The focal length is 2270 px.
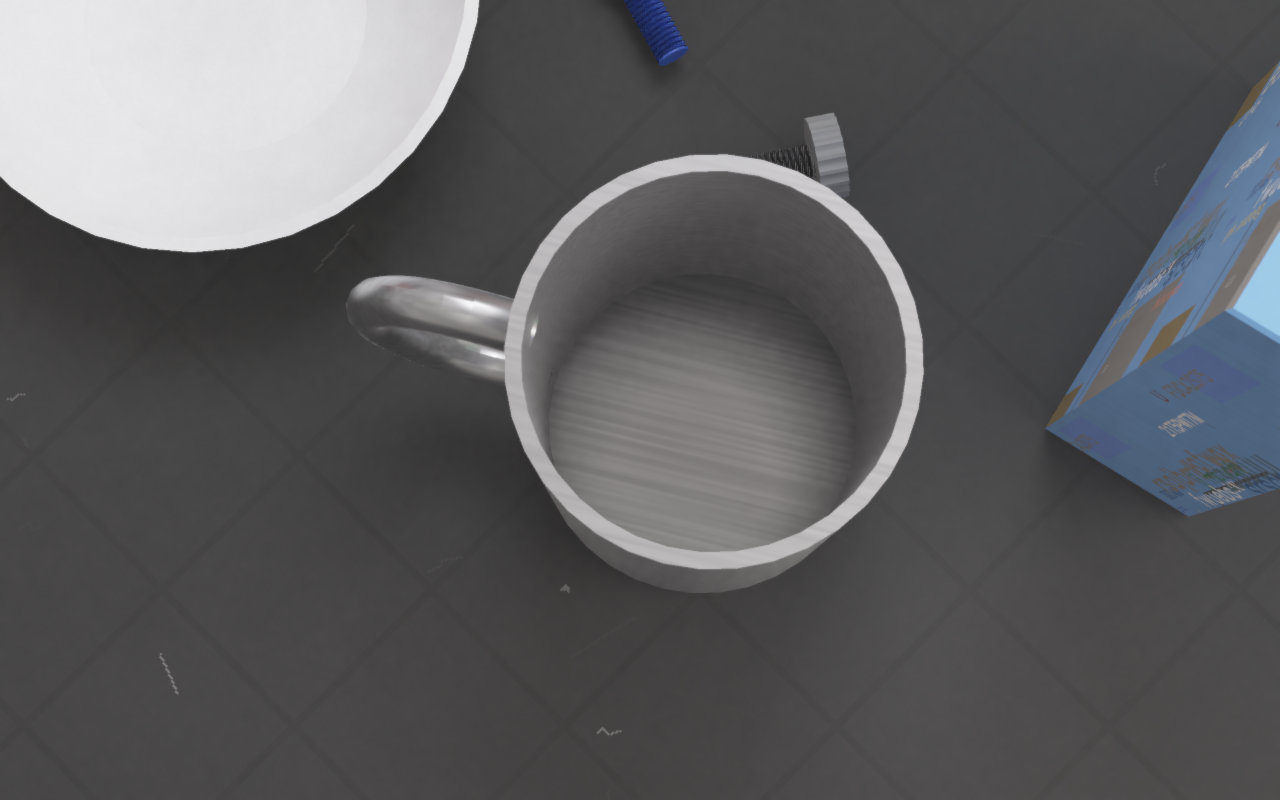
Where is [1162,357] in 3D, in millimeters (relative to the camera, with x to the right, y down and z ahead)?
(91, -7, 394)

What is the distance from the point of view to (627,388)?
1.665ft

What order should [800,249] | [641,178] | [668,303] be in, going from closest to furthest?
[641,178] → [800,249] → [668,303]

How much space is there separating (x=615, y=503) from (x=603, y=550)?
0.179 feet

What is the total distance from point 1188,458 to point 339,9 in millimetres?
215

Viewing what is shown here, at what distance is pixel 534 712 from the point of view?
1.649 feet

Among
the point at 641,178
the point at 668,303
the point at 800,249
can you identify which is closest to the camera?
the point at 641,178

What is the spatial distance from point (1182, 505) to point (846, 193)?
0.101 m

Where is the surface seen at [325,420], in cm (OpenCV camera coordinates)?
(-7.1, 0.5, 51.1)

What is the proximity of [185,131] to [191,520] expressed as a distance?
0.290 ft

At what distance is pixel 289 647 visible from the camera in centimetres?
50.5

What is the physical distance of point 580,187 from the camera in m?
0.517

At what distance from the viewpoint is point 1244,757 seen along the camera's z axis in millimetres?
500

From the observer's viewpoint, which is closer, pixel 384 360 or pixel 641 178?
pixel 641 178

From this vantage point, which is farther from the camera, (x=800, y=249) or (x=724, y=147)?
(x=724, y=147)

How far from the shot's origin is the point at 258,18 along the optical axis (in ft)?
1.702

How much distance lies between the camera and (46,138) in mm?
501

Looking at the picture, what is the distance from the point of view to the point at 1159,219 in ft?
1.691

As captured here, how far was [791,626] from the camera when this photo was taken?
505 mm

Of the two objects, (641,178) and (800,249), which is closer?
(641,178)

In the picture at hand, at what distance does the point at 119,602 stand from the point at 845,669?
16.3cm

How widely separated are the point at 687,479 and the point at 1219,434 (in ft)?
0.423

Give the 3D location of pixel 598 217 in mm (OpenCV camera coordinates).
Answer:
(-8, -33, 414)
